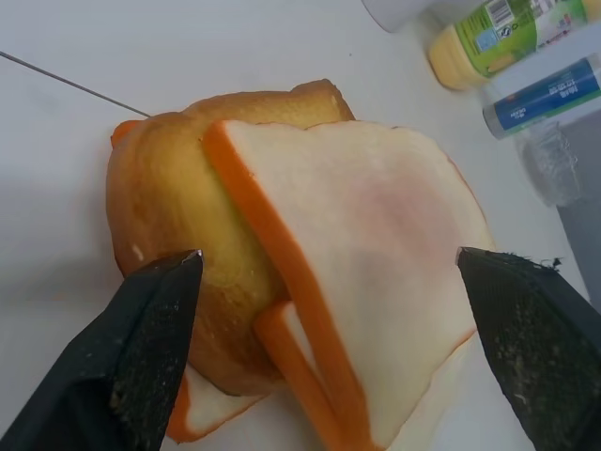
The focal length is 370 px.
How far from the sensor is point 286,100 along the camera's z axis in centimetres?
16.9

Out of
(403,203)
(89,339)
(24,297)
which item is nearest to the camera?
(89,339)

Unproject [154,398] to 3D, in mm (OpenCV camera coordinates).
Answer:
(-27, 31, 68)

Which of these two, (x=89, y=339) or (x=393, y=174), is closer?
(x=89, y=339)

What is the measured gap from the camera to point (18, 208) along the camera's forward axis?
0.11 metres

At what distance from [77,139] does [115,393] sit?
0.10 meters

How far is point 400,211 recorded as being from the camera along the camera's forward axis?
0.491ft

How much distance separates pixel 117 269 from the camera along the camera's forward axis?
0.12 metres

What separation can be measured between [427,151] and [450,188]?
22 millimetres

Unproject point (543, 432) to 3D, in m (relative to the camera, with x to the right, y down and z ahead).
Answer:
(0.045, 0.037, 0.068)

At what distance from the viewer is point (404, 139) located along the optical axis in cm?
18.0

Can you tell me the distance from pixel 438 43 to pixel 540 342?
454 mm

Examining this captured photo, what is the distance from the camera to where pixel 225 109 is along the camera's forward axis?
13.8cm

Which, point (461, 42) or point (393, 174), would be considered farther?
point (461, 42)

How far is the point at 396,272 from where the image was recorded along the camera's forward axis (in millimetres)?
131

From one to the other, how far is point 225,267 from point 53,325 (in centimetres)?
5.0

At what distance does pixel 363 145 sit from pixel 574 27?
0.40 meters

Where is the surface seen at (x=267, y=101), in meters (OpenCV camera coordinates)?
(-0.013, -0.054, 0.158)

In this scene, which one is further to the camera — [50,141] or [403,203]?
[403,203]

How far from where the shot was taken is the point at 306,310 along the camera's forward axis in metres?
0.10

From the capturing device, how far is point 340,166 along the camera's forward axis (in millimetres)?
139

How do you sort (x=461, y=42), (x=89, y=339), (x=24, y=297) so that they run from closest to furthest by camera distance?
(x=89, y=339), (x=24, y=297), (x=461, y=42)

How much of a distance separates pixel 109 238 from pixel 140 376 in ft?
0.24
